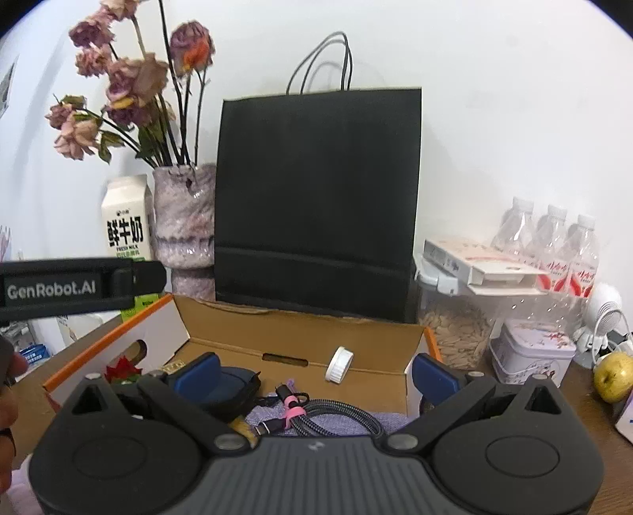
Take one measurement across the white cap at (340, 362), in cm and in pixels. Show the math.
Actual span: about 3.8 cm
Opposite edges: (331, 380), (347, 350)
Span in pixels = sqrt((347 - 331)^2 + (380 - 350)^2) = 34 px
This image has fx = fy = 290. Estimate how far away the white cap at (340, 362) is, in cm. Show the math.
Depth = focal length * actual span / span in pixels = 290 * 3.8 / 34 = 32.4 cm
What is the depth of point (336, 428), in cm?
23.8
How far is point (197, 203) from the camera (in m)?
0.36
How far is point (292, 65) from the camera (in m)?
0.36
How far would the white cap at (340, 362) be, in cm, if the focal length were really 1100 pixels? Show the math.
Depth = focal length * actual span / span in pixels = 1100 * 3.8 / 34 = 122.9 cm
